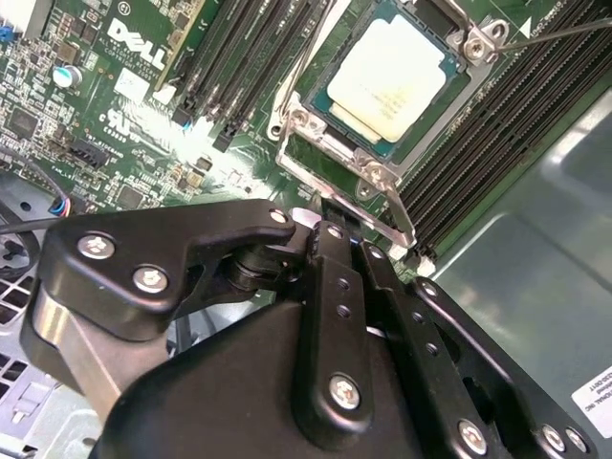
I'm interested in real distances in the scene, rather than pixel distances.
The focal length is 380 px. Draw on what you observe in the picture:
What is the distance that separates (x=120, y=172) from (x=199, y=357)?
0.161 m

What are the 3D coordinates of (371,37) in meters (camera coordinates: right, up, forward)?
(0.029, 0.082, 0.162)

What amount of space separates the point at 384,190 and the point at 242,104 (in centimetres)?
8.5

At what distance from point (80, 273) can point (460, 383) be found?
0.248 ft

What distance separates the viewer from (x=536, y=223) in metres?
0.180

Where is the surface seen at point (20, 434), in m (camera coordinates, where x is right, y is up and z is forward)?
(-0.126, -0.092, 0.167)

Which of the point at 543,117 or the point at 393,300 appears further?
the point at 543,117

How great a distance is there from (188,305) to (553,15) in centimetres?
19.5

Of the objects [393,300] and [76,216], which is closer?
[76,216]

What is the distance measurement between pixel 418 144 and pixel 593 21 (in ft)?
0.295

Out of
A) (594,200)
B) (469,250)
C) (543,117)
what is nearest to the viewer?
(594,200)

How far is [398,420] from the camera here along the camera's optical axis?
0.228 feet

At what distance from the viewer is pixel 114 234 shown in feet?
0.245

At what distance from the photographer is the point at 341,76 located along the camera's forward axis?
0.169 meters

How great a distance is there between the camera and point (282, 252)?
0.377 feet

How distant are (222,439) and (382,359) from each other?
4.2 centimetres

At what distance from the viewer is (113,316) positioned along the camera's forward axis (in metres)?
0.065

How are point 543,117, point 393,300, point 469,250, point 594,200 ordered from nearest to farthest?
point 393,300
point 594,200
point 543,117
point 469,250

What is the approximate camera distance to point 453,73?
0.173 meters

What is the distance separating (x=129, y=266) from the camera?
6.9cm

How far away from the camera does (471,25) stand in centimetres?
16.5

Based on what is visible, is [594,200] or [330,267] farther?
[594,200]

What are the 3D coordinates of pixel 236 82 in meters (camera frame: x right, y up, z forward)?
(-0.031, 0.067, 0.174)
